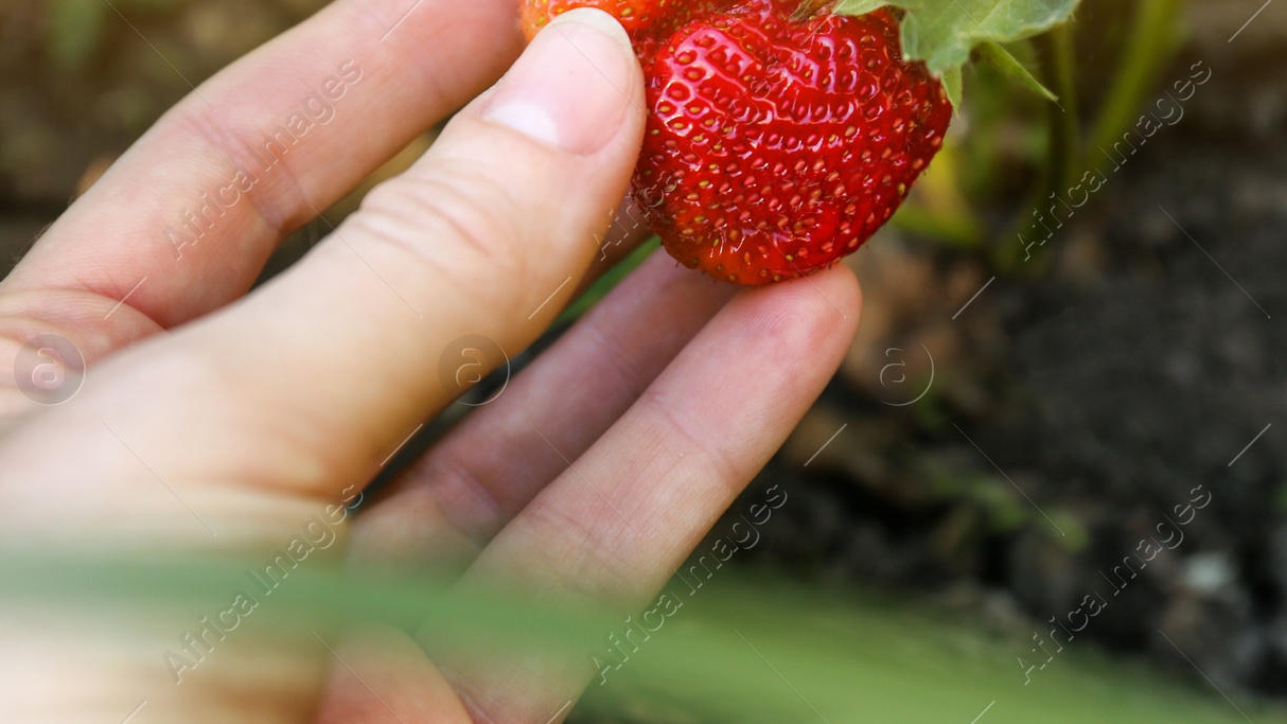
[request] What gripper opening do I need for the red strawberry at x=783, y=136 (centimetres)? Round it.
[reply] 3 centimetres.
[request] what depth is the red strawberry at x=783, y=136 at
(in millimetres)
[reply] 172 millimetres.
